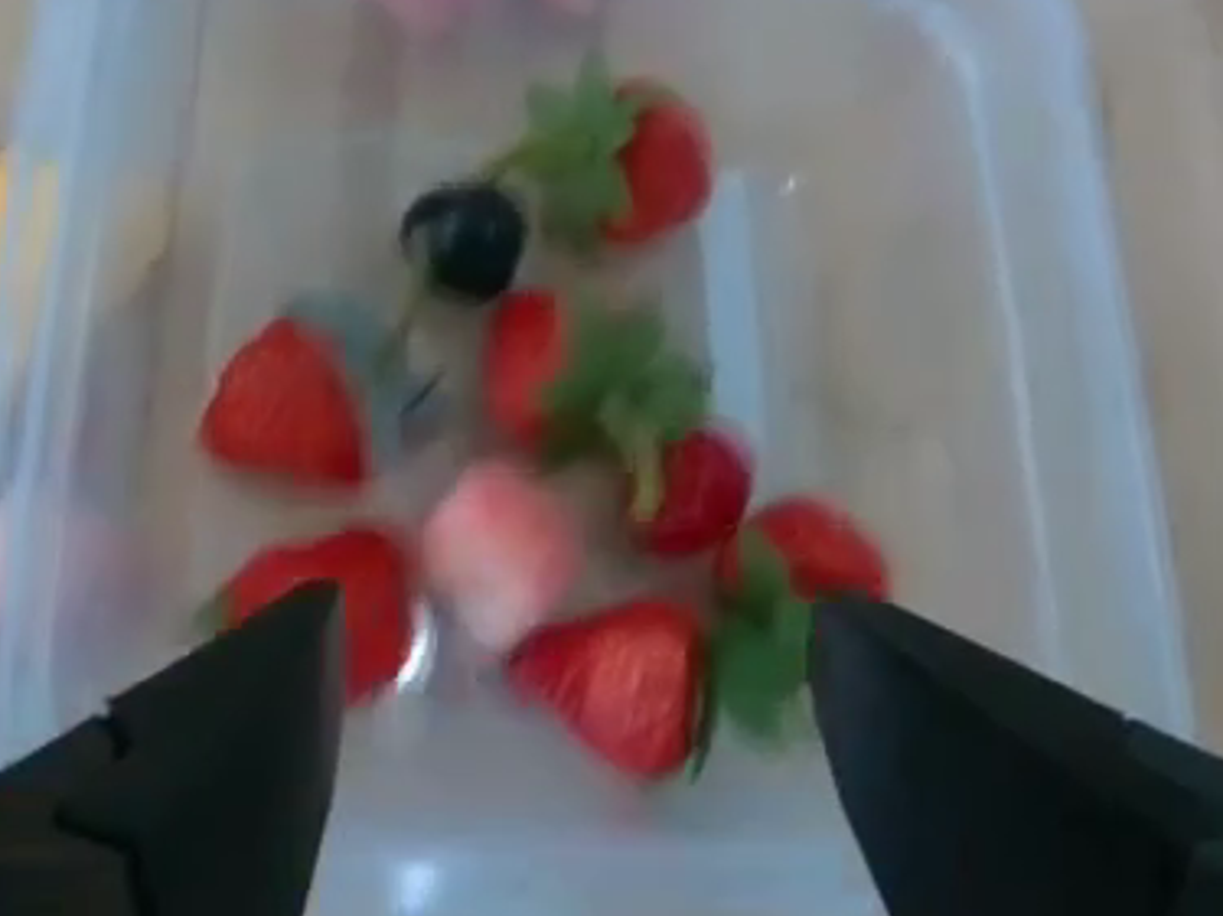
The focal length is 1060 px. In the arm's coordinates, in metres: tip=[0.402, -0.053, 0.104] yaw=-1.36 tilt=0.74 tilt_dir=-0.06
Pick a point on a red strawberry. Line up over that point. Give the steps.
Red strawberry: pixel (611, 663)
Where the gripper would land: (422, 725)
Offset right in the picture ≈ 0.026 m
Offset up in the picture ≈ 0.007 m
Picture right, in the arm's axes = (cos(yaw), sin(yaw)) = (cos(-1.36), sin(-1.36)) = (0.209, -0.978)
Picture up, in the arm's axes = (-sin(yaw), cos(yaw)) = (0.978, 0.209)
Move = offset right × picture right + offset up × picture up = 0.026 × (0.209, -0.978) + 0.007 × (0.978, 0.209) = (0.012, -0.024) m
New position = tip + move = (0.402, -0.053) + (0.012, -0.024) = (0.414, -0.077) m
Distance to move = √(0.012² + (-0.024)²) = 0.027 m
Lined up already (within 0.02 m)? 0.027 ≥ 0.02, so no
